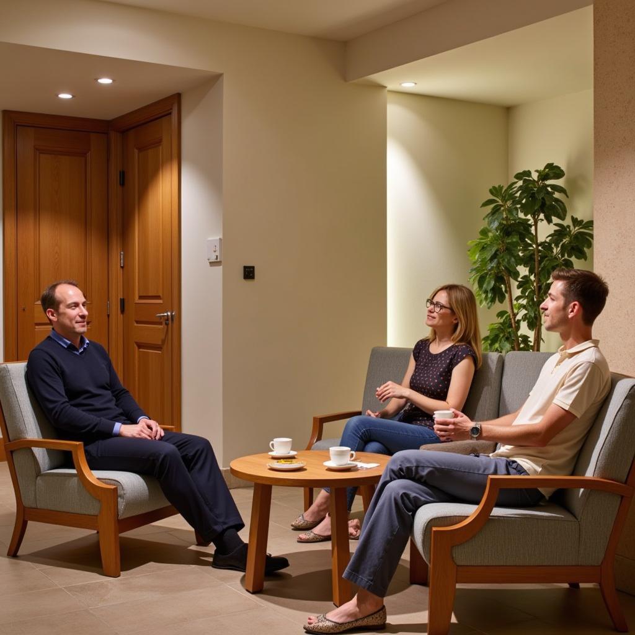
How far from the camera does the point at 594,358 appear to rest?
9.51 ft

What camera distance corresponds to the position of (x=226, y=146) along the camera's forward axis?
515 cm

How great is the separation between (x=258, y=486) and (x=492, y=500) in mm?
980

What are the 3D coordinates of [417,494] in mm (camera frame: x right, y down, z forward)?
(333, 588, 2918)

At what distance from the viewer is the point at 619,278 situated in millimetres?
3545

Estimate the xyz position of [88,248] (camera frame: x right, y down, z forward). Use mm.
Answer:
(-1632, -492, 6254)

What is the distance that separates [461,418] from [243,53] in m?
3.04

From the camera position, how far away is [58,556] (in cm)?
380

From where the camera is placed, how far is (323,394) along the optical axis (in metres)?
5.56

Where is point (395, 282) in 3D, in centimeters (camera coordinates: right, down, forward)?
(54, -24, 609)

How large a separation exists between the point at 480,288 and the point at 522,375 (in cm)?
218

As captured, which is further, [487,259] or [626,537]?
[487,259]

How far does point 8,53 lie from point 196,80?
1.08 meters

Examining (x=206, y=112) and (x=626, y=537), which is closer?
(x=626, y=537)

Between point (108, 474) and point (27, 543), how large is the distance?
29.0 inches

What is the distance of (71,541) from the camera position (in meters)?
4.06

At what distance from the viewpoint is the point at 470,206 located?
6398 mm

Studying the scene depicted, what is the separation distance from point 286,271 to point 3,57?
1.99m

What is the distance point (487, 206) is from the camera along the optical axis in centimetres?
629

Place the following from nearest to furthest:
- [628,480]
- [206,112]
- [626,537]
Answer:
[628,480] → [626,537] → [206,112]

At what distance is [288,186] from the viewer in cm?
540

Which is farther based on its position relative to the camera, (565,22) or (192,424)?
(192,424)

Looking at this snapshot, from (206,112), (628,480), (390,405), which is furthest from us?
(206,112)
